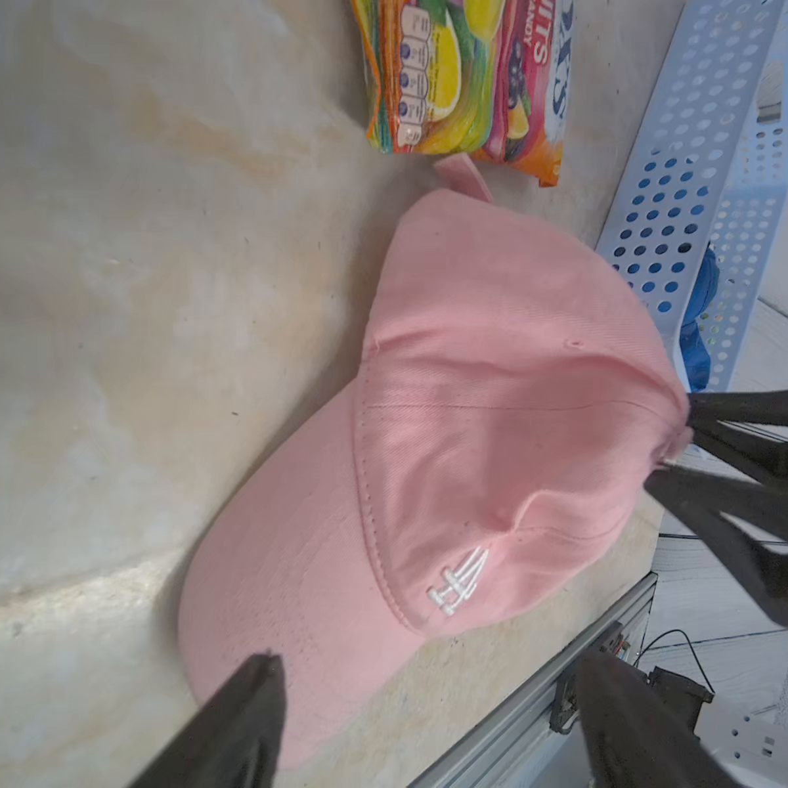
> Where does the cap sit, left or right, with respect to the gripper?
right
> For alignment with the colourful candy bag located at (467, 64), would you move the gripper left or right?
right
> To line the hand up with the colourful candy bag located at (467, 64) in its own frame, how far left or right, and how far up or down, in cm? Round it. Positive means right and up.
(2, 13)
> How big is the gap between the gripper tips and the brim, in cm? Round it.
9
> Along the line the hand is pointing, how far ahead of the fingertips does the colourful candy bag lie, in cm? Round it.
15
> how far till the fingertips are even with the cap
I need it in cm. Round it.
9
